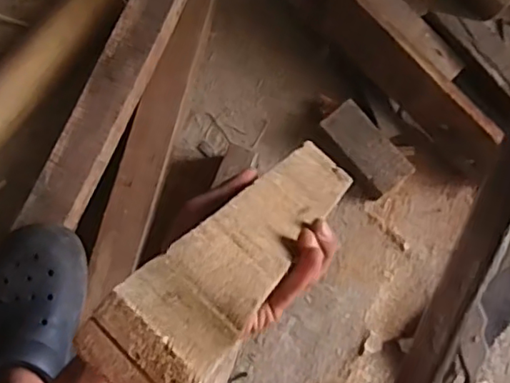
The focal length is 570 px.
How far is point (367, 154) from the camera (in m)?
0.755
